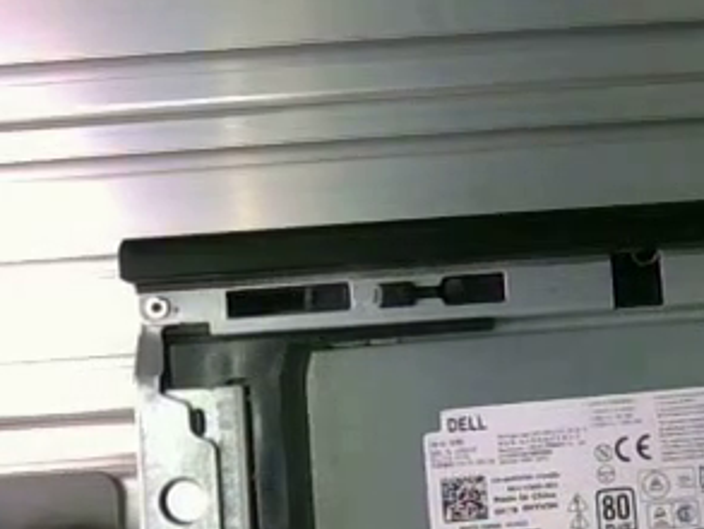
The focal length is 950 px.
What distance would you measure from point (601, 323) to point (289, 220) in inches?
7.82

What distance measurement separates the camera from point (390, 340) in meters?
0.216

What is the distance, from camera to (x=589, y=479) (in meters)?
0.206

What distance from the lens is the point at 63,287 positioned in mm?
397

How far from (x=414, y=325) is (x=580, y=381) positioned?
0.130 feet

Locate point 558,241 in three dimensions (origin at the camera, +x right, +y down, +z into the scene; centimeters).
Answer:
(4.5, -0.5, 20.6)

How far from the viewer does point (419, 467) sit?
211mm

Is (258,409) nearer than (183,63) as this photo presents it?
Yes

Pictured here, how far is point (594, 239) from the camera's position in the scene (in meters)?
0.205

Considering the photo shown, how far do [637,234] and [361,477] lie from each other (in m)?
0.082

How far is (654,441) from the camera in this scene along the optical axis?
20.6cm

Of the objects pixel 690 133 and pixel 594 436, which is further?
pixel 690 133

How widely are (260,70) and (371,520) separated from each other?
23.6 cm

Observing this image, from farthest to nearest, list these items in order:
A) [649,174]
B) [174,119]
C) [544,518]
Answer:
[174,119], [649,174], [544,518]

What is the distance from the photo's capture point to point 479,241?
0.208m

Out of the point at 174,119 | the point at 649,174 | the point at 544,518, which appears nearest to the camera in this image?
the point at 544,518

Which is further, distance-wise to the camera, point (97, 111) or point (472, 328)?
point (97, 111)

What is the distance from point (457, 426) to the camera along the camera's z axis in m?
0.212

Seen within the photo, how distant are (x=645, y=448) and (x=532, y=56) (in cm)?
22.1

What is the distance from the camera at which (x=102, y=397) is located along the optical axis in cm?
38.7

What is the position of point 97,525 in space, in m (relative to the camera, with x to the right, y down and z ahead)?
(-0.098, 0.101, 0.375)

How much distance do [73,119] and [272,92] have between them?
0.080 m

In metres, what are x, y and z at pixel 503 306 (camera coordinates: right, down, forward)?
(0.033, 0.009, 0.206)
